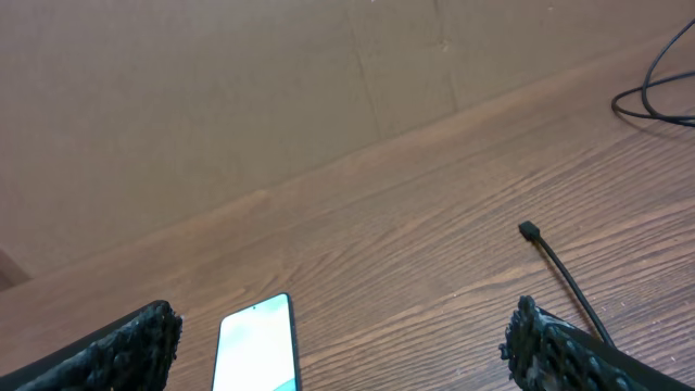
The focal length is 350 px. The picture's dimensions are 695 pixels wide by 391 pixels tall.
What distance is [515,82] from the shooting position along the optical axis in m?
0.642

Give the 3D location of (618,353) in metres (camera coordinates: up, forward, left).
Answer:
(-0.030, 0.067, -0.052)

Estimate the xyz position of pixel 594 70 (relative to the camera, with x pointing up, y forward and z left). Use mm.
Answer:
(218, 602, -425)

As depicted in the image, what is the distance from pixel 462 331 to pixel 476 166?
0.254m

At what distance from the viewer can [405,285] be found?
33.1 cm

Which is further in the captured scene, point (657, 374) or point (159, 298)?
point (159, 298)

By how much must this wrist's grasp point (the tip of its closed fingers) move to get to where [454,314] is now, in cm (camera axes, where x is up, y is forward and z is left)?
(-6.3, 19.2, -8.8)

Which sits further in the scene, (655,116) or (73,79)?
(73,79)

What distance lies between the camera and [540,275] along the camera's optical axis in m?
0.291

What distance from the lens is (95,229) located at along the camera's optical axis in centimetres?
60.6

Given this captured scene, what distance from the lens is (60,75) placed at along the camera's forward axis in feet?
1.647

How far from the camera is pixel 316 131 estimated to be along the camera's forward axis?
609 millimetres

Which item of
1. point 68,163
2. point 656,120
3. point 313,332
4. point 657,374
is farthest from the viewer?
point 68,163

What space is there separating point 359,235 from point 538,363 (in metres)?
0.336

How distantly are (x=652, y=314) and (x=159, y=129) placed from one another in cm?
62.9

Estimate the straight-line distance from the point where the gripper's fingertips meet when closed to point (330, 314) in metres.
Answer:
0.248

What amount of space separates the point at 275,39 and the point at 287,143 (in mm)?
165

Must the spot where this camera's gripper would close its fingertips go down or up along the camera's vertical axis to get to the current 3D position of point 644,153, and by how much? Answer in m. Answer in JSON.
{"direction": "up", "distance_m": 0.080}

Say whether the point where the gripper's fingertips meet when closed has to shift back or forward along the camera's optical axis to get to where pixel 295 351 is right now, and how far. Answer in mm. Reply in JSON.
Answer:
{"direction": "forward", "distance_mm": 208}

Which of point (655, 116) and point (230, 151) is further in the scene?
point (230, 151)

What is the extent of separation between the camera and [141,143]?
0.563 m

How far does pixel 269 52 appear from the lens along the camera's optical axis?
0.543 meters

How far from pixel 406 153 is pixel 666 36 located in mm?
527

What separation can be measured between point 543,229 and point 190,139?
1.703 feet

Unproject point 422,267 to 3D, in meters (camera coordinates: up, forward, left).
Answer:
(-0.069, 0.343, -0.072)

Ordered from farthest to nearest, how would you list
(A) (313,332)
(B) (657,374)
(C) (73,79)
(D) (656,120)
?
(C) (73,79) > (D) (656,120) > (A) (313,332) > (B) (657,374)

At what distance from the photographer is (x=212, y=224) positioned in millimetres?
573
